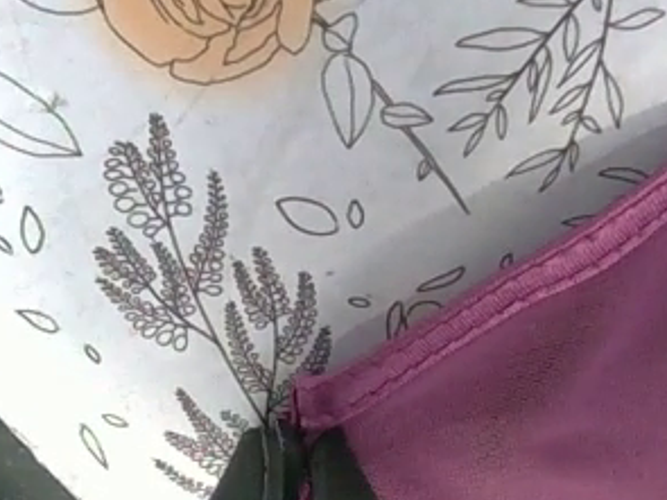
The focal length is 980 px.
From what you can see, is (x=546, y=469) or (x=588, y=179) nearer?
(x=588, y=179)

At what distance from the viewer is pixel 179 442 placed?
0.146 metres

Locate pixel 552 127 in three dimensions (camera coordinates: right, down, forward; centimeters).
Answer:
(2.8, -1.5, 12.5)

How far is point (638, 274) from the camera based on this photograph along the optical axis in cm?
13.5

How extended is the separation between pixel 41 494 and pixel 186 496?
3.2 cm

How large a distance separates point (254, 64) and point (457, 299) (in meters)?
0.044

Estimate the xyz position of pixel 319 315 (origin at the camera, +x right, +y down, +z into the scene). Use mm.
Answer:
(-2, 9, 137)

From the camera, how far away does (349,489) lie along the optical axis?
110 millimetres

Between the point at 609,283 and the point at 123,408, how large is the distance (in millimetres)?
72

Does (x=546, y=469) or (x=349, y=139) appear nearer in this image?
(x=349, y=139)

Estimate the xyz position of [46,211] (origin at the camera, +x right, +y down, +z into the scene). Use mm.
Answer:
(-37, -5, 126)

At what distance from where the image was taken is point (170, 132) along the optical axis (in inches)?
4.79

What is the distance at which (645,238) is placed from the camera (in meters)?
0.132

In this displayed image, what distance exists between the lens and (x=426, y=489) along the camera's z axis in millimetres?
152

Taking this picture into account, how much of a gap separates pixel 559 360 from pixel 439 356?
1.8 centimetres

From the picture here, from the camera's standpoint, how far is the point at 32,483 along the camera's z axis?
6.56 inches

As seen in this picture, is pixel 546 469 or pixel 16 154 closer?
pixel 16 154

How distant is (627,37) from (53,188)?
0.074 metres

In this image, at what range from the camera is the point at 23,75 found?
11.7cm

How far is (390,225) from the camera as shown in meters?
0.130

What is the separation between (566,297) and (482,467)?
1.28 inches
